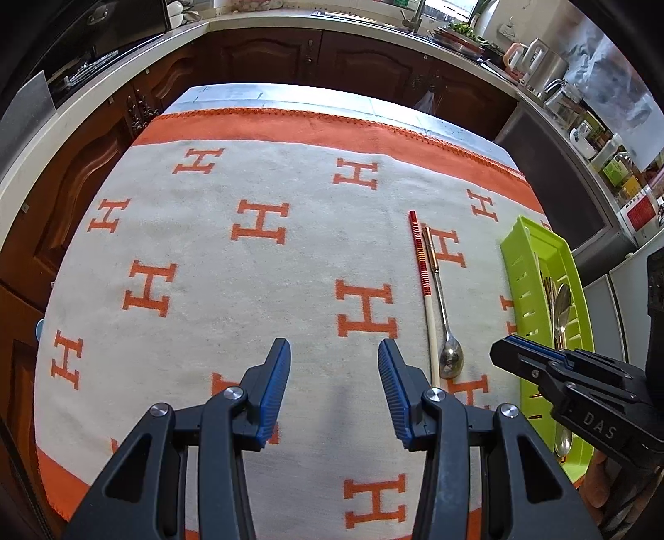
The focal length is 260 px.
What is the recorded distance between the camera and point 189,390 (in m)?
0.14

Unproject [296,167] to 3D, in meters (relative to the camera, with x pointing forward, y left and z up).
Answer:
(0.245, 0.035, 0.119)

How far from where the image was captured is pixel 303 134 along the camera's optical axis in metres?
0.27

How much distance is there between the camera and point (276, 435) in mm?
142

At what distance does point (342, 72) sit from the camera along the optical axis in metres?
0.61

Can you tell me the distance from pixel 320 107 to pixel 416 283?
0.977 ft

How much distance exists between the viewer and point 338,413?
0.16 metres

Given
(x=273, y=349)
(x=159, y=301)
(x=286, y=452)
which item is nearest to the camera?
(x=273, y=349)

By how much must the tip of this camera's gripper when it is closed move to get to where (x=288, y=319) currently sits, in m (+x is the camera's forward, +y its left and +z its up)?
(0.048, 0.030, 0.008)

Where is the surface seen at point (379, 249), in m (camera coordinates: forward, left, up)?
(0.217, -0.042, 0.028)

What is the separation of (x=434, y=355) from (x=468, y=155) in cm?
33.5

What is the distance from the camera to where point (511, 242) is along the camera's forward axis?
0.23 meters

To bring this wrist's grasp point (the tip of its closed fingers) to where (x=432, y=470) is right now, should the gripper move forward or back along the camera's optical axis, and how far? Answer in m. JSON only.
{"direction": "back", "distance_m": 0.083}

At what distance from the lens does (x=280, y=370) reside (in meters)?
0.10

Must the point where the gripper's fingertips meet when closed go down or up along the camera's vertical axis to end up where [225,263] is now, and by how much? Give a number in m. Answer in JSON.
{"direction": "up", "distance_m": 0.049}

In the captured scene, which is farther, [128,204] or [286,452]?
[128,204]

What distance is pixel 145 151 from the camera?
22.7 centimetres

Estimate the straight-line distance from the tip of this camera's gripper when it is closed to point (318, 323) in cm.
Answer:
5.1

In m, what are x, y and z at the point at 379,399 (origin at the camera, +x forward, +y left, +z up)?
(0.164, -0.034, -0.082)

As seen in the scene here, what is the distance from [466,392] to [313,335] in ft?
0.44

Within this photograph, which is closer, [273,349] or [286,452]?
[273,349]

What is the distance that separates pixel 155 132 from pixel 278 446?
0.39 metres

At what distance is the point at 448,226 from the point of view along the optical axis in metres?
0.25

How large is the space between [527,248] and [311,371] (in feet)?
0.79

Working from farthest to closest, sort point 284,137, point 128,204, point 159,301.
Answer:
1. point 284,137
2. point 128,204
3. point 159,301

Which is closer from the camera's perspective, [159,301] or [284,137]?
[159,301]
